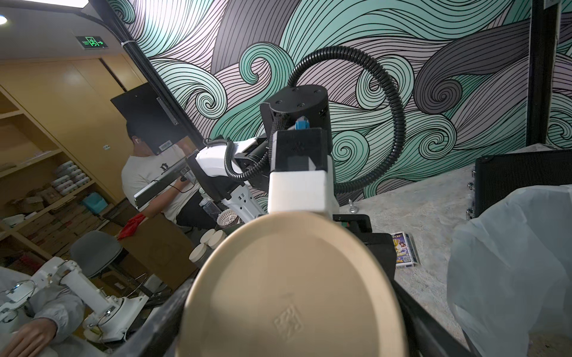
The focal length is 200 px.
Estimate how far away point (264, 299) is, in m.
0.077
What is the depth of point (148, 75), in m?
0.674
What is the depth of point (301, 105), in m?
0.184
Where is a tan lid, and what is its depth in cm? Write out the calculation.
Position in the image: (293, 293)
Opposite edges: (194, 284), (390, 284)
Apparent size = 390 - 194 = 196 px
Actual size ~ 7.5 cm
Distance = focal length * actual size / apparent size = 200 * 7.5 / 196 = 7.7 cm
